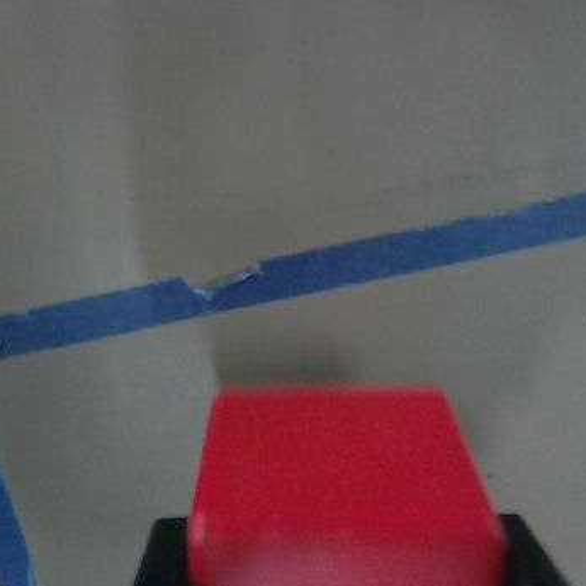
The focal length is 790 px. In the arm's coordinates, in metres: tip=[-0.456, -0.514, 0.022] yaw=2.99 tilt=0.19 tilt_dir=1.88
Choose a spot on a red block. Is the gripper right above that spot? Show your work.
Red block: pixel (347, 544)
Going straight down, the gripper lands at: (335, 557)
Error right in the picture ~ -0.001 m
Error up in the picture ~ 0.021 m
Picture right, in the arm's axes = (cos(yaw), sin(yaw)) = (cos(2.99), sin(2.99)) = (-0.989, 0.151)
Picture up, in the arm's axes = (-sin(yaw), cos(yaw)) = (-0.151, -0.989)
Move = error right * picture right + error up * picture up = -0.001 * (-0.989, 0.151) + 0.021 * (-0.151, -0.989) = (-0.002, -0.021) m
Target = tip + move = (-0.456, -0.514) + (-0.002, -0.021) = (-0.458, -0.535) m
Distance to move = sqrt((-0.002)**2 + (-0.021)**2) = 0.021 m
Lined up (within 0.02 m)? 0.021 >= 0.02, so no
